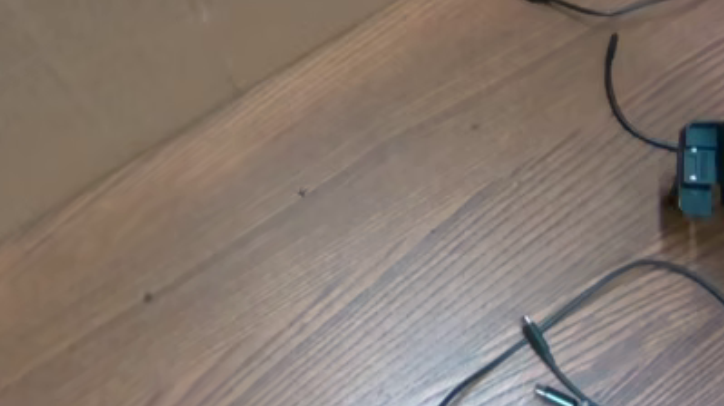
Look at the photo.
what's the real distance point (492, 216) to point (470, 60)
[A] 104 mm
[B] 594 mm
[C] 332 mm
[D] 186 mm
D
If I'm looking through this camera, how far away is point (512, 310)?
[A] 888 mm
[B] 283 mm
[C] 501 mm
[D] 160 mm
C
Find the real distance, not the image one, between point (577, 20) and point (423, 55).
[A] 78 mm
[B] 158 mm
B
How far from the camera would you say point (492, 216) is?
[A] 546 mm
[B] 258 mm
A
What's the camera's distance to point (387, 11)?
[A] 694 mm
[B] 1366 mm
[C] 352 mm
A
